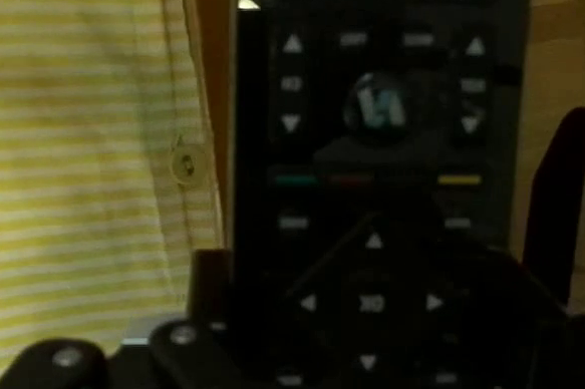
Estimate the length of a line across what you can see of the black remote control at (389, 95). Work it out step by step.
Actual span ≈ 5.8 cm
Edges: (236, 92), (519, 98)
Span in pixels = √((519 − 236)² + (98 − 92)²) = 283 px
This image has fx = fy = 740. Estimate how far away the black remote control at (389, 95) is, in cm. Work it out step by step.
Depth = focal length × actual span / span in pixels = 740 × 5.8 / 283 = 15.2 cm
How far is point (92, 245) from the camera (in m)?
0.308
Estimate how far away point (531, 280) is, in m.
0.144
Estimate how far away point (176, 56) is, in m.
0.309
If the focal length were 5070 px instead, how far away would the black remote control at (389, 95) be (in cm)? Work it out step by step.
Depth = focal length × actual span / span in pixels = 5070 × 5.8 / 283 = 103.9 cm
